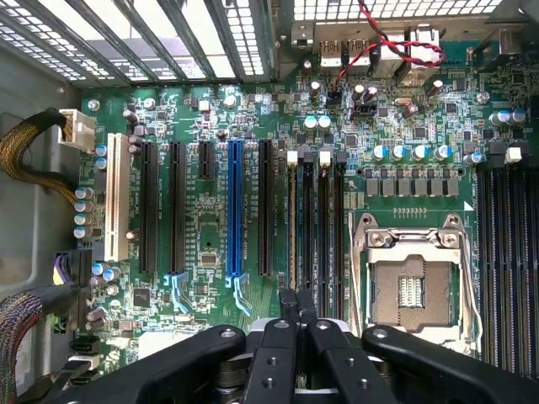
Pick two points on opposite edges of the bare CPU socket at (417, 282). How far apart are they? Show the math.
True size: about 6.7 cm
Edges: (366, 282), (470, 283)
Apparent size = sqrt((470 - 366)^2 + (283 - 282)^2) = 104 px
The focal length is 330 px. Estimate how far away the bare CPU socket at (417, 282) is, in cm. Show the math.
Depth = focal length * true size / apparent size = 330 * 6.7 / 104 = 21.3 cm
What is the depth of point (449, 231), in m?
0.212
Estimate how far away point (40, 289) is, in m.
0.167
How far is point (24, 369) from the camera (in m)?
0.203
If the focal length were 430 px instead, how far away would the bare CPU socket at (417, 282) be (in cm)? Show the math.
Depth = focal length * true size / apparent size = 430 * 6.7 / 104 = 27.7 cm
